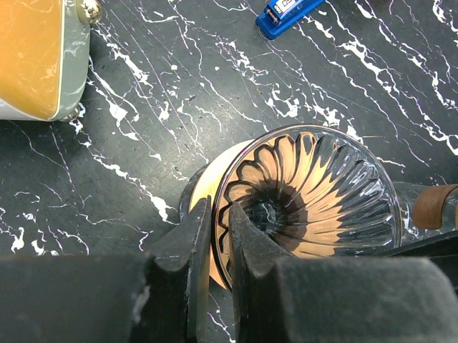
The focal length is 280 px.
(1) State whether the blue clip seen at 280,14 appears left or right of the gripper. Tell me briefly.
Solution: The blue clip seen at 280,14 is positioned to the gripper's right.
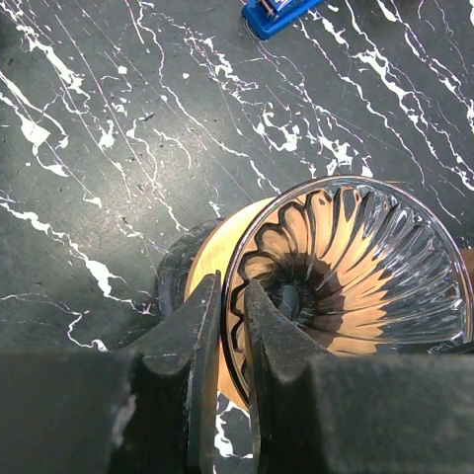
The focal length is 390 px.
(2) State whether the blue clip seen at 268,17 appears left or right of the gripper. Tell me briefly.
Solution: The blue clip seen at 268,17 is positioned to the gripper's right.
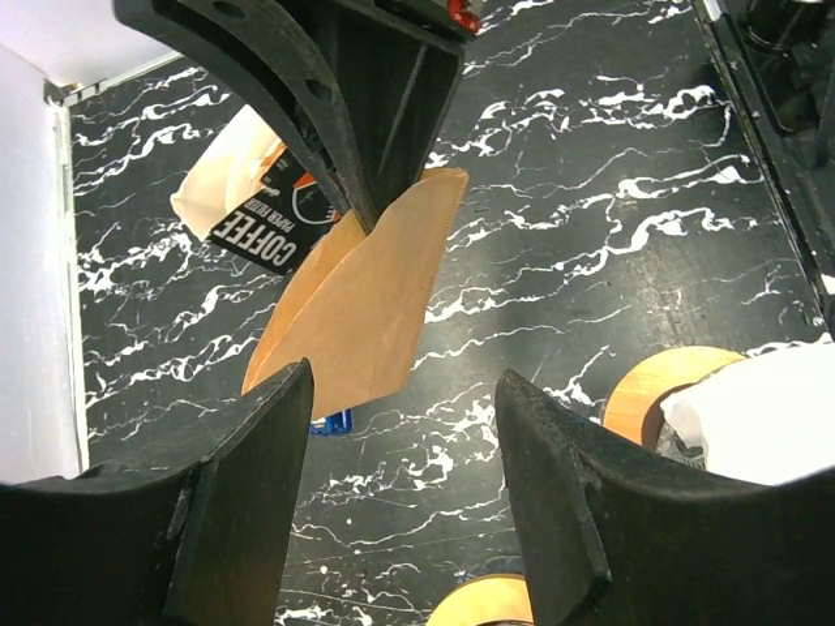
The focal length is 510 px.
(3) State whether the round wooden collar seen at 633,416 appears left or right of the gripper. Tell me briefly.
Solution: The round wooden collar seen at 633,416 is positioned to the gripper's right.
